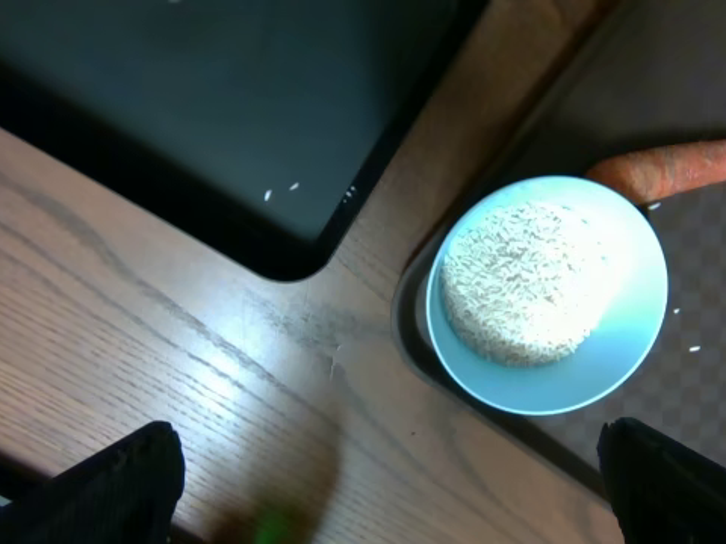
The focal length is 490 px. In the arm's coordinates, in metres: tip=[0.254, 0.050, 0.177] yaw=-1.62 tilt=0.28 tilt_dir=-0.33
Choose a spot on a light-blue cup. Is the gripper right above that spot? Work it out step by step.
Light-blue cup: pixel (546, 390)
Where the gripper would land: (359, 271)
Offset right in the picture: about 0.100 m
Offset up in the picture: about -0.058 m
Picture right, in the arm's axes = (cos(yaw), sin(yaw)) = (cos(-1.62), sin(-1.62)) = (-0.049, -0.999)
Picture up, in the arm's axes = (-sin(yaw), cos(yaw)) = (0.999, -0.049)
Move = offset right * picture right + offset up * picture up = 0.100 * (-0.049, -0.999) + (-0.058) * (0.999, -0.049) = (-0.063, -0.097) m
Goal = tip + move = (0.254, 0.050) + (-0.063, -0.097) = (0.191, -0.047) m
Distance to move = sqrt((-0.063)^2 + (-0.097)^2) = 0.116 m
Lined up (within 0.02 m)? 0.116 >= 0.02, so no
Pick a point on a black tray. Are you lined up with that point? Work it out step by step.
Black tray: pixel (691, 70)
Where the gripper would land: (359, 271)
Offset right in the picture: about 0.181 m
Offset up in the picture: about 0.113 m
Picture right, in the arm's axes = (cos(yaw), sin(yaw)) = (cos(-1.62), sin(-1.62)) = (-0.049, -0.999)
Picture up, in the arm's axes = (-sin(yaw), cos(yaw)) = (0.999, -0.049)
Move = offset right * picture right + offset up * picture up = 0.181 * (-0.049, -0.999) + 0.113 * (0.999, -0.049) = (0.104, -0.186) m
Goal = tip + move = (0.254, 0.050) + (0.104, -0.186) = (0.358, -0.136) m
Distance to move = sqrt(0.104^2 + (-0.186)^2) = 0.213 m
Lined up (within 0.02 m)? 0.213 >= 0.02, so no
